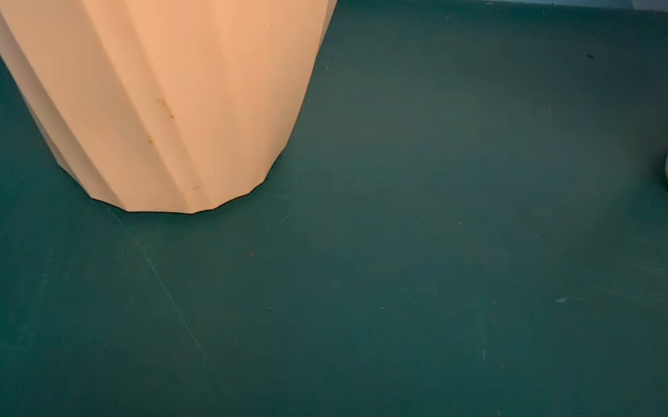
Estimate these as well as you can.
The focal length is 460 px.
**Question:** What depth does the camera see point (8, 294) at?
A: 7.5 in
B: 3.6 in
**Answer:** A

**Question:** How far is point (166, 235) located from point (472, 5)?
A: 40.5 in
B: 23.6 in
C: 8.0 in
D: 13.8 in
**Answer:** D

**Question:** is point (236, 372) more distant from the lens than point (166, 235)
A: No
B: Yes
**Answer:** A

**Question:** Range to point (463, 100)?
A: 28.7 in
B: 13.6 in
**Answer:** B

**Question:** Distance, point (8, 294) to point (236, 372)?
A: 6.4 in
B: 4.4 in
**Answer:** B

